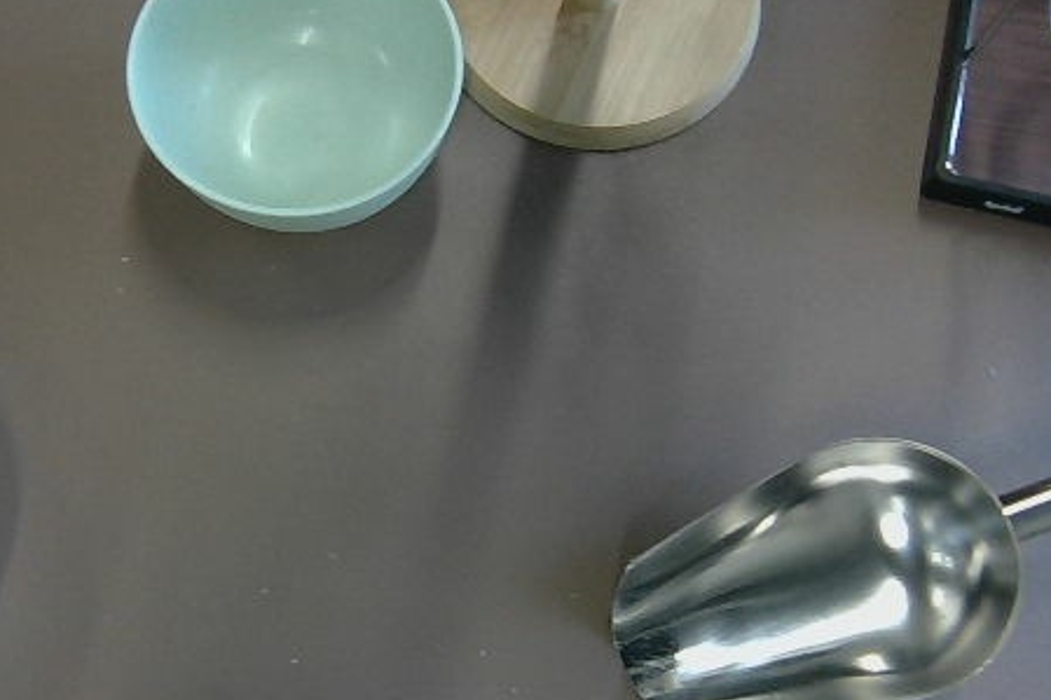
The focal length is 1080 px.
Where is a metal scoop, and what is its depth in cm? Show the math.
Location: (843, 586)
Opposite edges: (886, 440), (926, 694)
Size in the image = sqrt((926 - 886)**2 + (694 - 440)**2) = 257 px
Physical size ~ 9.5 cm
Distance from the camera = focal length * physical size / size in the image = 1080 * 9.5 / 257 = 39.9 cm
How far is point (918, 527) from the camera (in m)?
0.41
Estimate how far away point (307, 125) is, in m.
0.48
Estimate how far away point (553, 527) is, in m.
0.44
